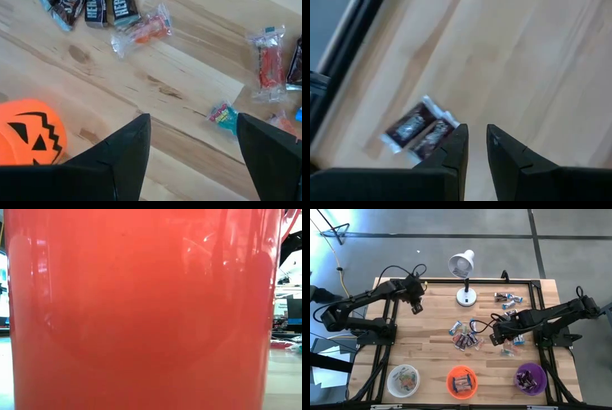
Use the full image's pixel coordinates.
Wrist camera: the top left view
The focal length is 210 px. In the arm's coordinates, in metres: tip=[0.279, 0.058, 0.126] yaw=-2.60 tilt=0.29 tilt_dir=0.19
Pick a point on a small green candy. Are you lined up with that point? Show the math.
Small green candy: pixel (225, 118)
Where the gripper would land: (219, 73)
Gap right in the picture ≈ 0.010 m
Gap up in the picture ≈ -0.051 m
Picture right, in the arm's axes = (cos(yaw), sin(yaw)) = (cos(-2.60), sin(-2.60)) = (-0.857, -0.516)
Picture up, in the arm's axes = (-sin(yaw), cos(yaw)) = (0.516, -0.857)
Move = gap right × picture right + gap up × picture up = 0.010 × (-0.857, -0.516) + (-0.051) × (0.516, -0.857) = (-0.035, 0.039) m
Goal = tip + move = (0.279, 0.058) + (-0.035, 0.039) = (0.244, 0.097) m
Distance to move = √((-0.035)² + 0.039²) = 0.052 m
Lined up (within 0.02 m)? 0.052 ≥ 0.02, so no
